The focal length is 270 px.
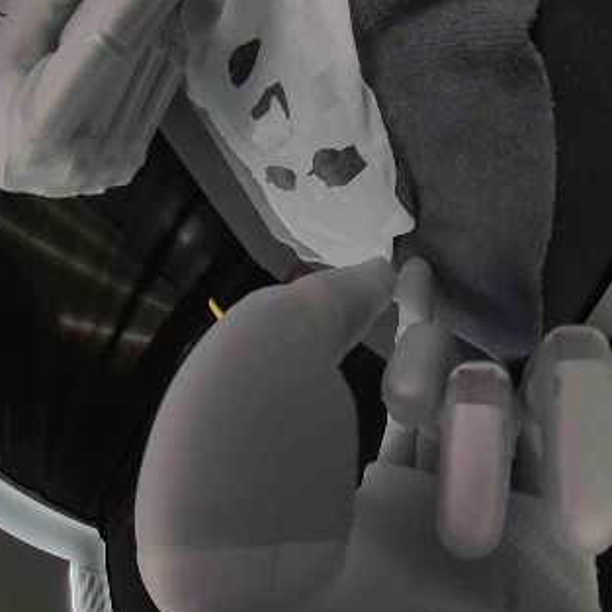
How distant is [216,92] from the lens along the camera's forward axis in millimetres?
181

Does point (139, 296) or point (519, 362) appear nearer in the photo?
point (519, 362)

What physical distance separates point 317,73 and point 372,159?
3.9 centimetres

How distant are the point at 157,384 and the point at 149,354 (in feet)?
0.37

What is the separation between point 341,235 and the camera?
0.19 meters

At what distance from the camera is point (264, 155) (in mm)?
195

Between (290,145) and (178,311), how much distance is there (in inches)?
44.17

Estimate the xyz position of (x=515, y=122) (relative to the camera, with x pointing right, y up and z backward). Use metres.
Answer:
(0.055, 0.044, -0.052)

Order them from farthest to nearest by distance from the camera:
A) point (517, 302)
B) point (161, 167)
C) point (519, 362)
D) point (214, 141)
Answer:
point (161, 167) > point (214, 141) > point (519, 362) > point (517, 302)

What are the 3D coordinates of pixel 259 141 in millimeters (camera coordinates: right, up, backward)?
(-33, 86, -164)

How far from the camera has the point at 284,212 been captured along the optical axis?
24.7 centimetres

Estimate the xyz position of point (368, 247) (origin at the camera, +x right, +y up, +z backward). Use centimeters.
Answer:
(4.0, 3.1, -16.8)

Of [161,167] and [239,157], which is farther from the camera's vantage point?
[161,167]

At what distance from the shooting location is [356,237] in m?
0.17

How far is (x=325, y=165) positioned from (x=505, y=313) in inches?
4.51

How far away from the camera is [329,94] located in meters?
0.10

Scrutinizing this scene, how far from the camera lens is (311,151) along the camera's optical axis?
0.14 metres

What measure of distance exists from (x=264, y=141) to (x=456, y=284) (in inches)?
5.31

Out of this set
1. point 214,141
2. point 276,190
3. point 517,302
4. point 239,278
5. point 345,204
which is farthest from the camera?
point 239,278

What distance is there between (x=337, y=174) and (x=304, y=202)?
0.201 feet

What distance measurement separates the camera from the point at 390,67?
0.07 metres

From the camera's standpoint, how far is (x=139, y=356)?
3.717 ft

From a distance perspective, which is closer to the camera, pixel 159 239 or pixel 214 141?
pixel 214 141
